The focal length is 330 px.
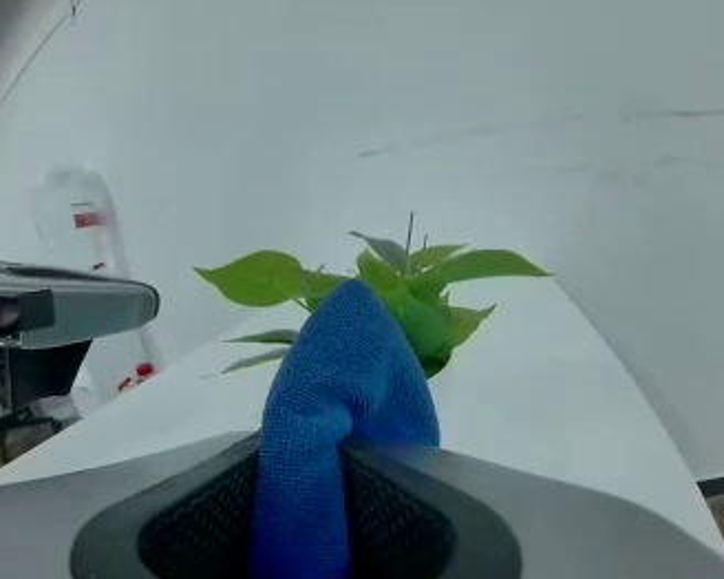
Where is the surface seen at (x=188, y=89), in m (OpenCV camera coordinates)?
(-0.522, -0.616, 0.836)

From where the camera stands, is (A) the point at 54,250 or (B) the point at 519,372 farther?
(A) the point at 54,250

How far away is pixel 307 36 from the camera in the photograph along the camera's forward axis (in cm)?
69.2

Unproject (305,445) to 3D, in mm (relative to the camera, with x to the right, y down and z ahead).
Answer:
(-14, 42, 85)

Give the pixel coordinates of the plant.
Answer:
[405, 279]

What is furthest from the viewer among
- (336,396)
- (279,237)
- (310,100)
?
(279,237)

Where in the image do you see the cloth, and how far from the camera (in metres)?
(329,383), 0.098 metres

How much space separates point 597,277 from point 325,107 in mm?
739

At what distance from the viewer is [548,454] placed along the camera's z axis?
0.27m

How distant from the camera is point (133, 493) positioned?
5.9cm

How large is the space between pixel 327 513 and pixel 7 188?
2.81 meters

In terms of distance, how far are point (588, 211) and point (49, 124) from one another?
2.17m

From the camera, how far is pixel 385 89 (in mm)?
691

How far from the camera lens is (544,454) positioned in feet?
0.89

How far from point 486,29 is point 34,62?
2167mm

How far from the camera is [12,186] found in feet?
4.62

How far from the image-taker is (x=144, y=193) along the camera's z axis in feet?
3.34

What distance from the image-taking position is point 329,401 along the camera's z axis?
0.315ft

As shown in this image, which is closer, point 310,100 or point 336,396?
point 336,396
